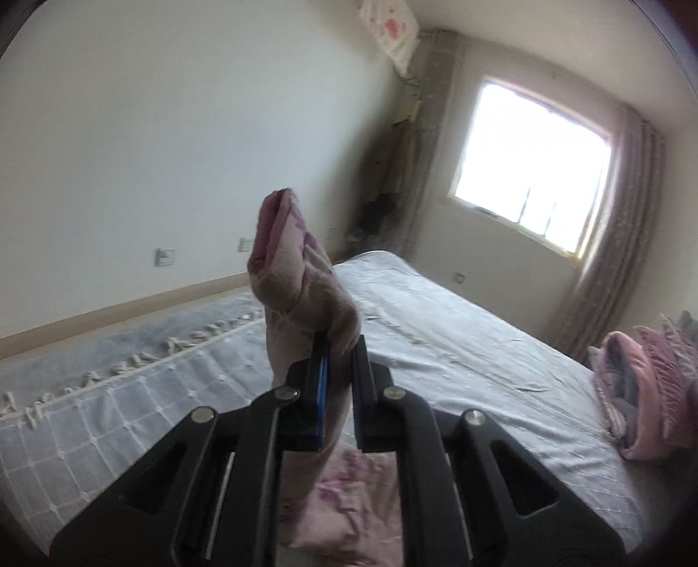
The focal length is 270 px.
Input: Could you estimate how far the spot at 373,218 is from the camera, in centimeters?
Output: Close to 235.0 cm.
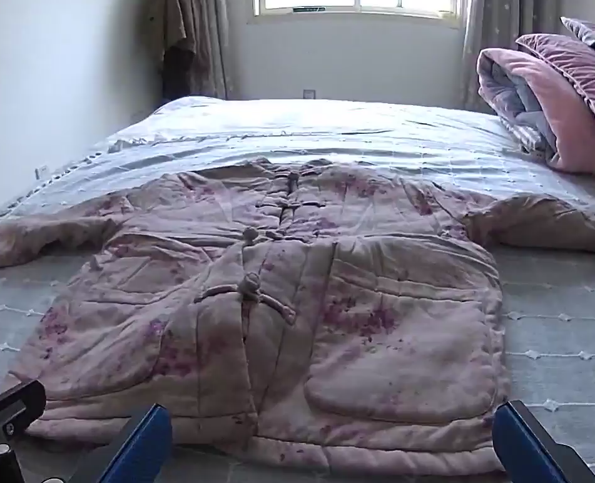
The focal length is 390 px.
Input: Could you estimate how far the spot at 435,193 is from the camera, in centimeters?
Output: Close to 57.2 cm.
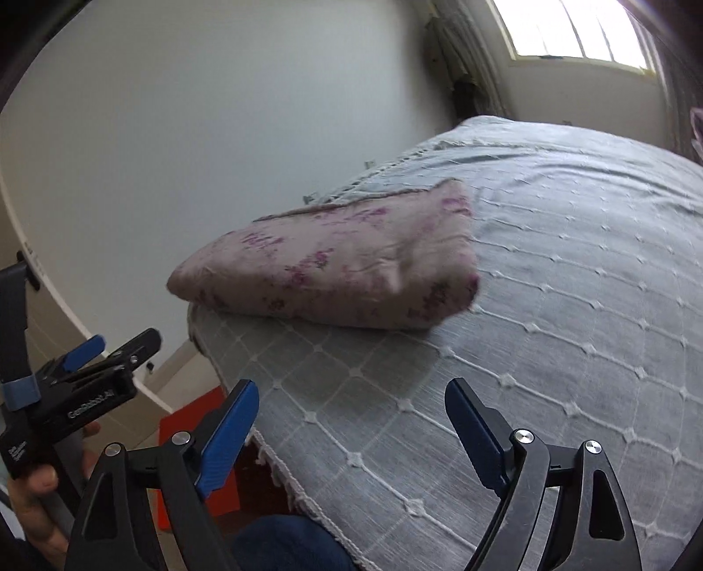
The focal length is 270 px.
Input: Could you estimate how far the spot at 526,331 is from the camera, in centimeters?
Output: Close to 26.0 cm.
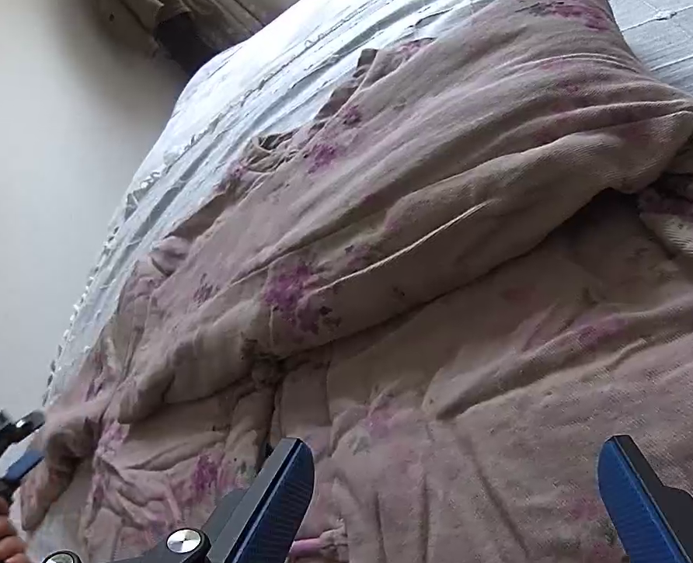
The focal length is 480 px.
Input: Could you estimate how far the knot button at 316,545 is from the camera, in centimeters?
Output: Close to 18.9 cm.
